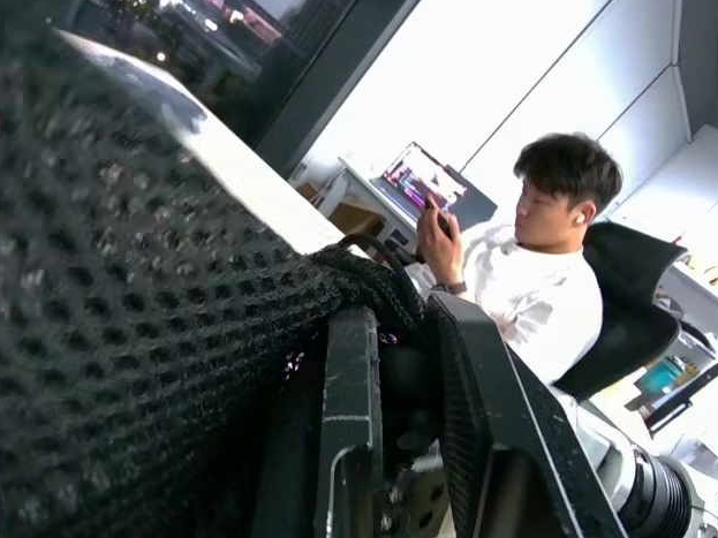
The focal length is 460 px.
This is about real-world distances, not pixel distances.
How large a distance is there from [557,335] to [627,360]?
0.15 meters

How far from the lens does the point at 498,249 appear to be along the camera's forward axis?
95.2cm

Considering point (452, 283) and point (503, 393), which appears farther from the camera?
point (452, 283)

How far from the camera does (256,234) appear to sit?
68 millimetres

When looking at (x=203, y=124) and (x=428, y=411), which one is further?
(x=203, y=124)

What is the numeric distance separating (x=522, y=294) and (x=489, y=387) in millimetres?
895

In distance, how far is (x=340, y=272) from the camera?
0.09m

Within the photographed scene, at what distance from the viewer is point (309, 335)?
0.08 meters

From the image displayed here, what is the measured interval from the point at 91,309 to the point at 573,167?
951 mm

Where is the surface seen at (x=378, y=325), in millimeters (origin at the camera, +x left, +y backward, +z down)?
(-4, -88, 11)

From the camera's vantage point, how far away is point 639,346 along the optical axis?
2.850 ft

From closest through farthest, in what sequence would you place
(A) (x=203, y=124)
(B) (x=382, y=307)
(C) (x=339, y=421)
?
(C) (x=339, y=421), (B) (x=382, y=307), (A) (x=203, y=124)

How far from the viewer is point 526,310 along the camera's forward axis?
2.923ft

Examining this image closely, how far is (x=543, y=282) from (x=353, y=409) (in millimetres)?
918

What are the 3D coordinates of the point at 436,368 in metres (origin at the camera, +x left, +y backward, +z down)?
(-0.014, -0.083, 0.018)

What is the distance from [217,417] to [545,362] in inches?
35.67

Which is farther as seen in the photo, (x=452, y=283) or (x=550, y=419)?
(x=452, y=283)

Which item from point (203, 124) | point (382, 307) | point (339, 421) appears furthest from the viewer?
point (203, 124)

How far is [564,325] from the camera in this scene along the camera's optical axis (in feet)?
2.87

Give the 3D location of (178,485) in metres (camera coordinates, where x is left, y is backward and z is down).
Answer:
(0.026, -0.065, 0.032)

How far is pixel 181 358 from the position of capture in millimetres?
61

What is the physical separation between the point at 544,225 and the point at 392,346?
2.961 ft

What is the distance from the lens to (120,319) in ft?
0.18
